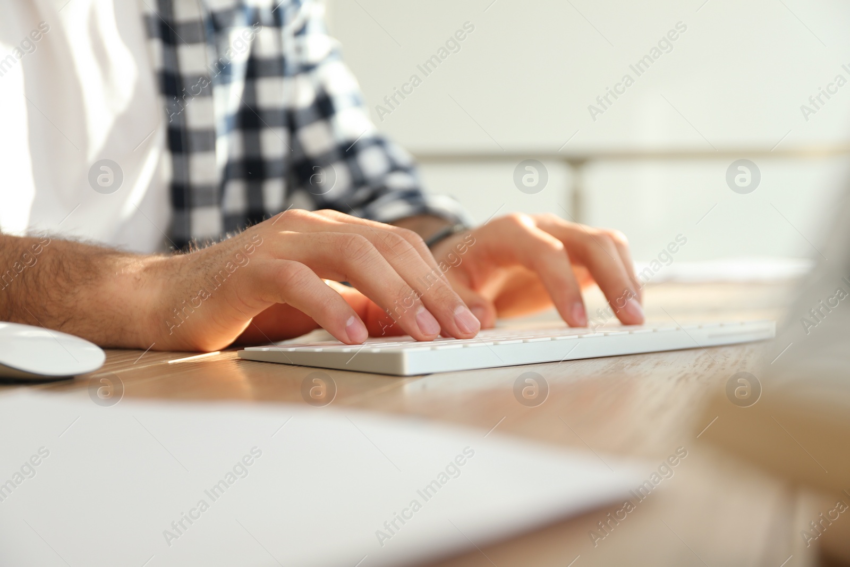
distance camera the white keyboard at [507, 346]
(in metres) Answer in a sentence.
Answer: Measured from the camera, the white keyboard at [507, 346] is 0.44m away.
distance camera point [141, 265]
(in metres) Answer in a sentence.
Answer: Measured from the camera, point [141, 265] is 0.57m away.
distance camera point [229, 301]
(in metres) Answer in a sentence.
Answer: Measured from the camera, point [229, 301] is 0.51m away.
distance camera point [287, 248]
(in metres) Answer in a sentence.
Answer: Measured from the camera, point [287, 248] is 0.51m away.
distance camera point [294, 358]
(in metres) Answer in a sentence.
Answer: Measured from the camera, point [294, 358] is 0.47m away.
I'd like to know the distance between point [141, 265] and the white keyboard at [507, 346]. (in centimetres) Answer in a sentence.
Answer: The estimated distance from the white keyboard at [507, 346] to point [141, 265] is 25cm.
